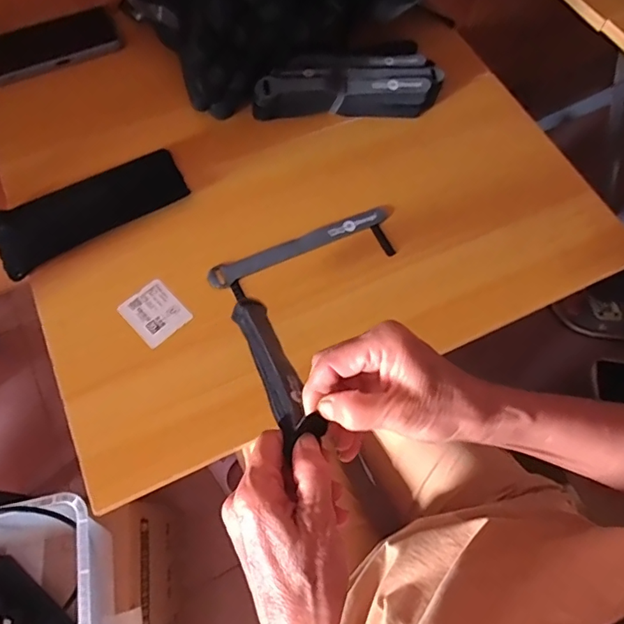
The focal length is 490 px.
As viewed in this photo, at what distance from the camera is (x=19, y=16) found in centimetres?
62.1

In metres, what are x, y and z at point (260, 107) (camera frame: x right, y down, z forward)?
(-0.060, -0.238, 0.572)

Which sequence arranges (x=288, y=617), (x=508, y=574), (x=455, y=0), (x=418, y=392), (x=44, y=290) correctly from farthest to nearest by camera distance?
(x=455, y=0) > (x=44, y=290) > (x=508, y=574) > (x=418, y=392) > (x=288, y=617)

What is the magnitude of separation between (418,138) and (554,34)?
0.575 m

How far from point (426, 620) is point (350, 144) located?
0.472 meters

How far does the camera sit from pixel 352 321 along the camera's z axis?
50.5 cm

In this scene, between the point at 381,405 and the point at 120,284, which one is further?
the point at 120,284

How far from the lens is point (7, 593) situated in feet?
1.746

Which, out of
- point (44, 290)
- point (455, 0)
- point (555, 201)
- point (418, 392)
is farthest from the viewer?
point (455, 0)

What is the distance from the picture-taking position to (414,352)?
0.284m

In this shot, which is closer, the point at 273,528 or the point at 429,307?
the point at 273,528

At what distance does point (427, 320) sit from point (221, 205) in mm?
254

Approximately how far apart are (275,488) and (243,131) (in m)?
0.441

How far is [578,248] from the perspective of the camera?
53.1 centimetres

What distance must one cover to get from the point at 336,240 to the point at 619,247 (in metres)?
0.303

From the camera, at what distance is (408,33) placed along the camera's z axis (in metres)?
0.669

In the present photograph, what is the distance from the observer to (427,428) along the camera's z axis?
0.897 ft

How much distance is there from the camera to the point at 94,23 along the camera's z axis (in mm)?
635

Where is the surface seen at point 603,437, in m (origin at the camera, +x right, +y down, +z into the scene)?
(0.181, 0.078, 0.305)

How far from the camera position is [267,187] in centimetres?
55.6

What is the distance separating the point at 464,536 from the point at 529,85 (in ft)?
3.350

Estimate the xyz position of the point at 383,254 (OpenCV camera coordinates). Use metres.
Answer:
(0.075, -0.061, 0.515)

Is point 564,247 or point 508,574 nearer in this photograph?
point 508,574
